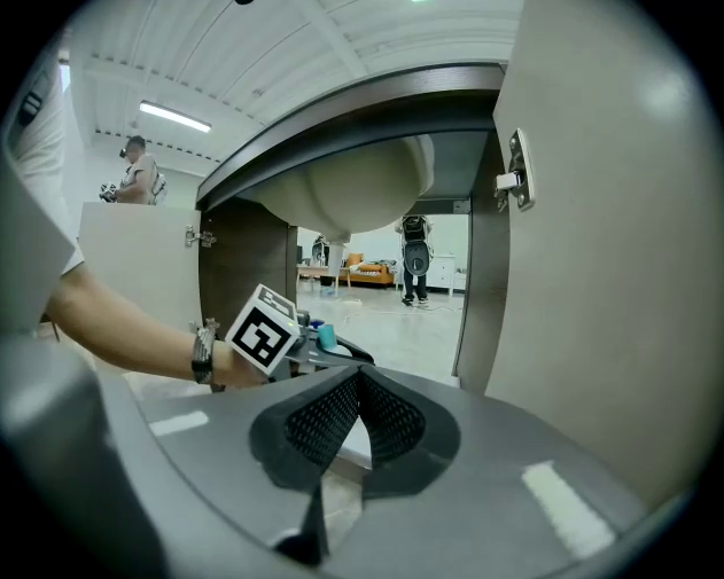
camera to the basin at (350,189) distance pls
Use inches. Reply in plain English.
It's roughly 12.9 inches from the lens.
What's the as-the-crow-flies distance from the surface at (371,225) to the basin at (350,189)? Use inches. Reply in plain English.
~5.4 inches
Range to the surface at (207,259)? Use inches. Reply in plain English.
Maybe 17.6 inches.
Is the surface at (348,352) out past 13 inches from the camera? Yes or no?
No.
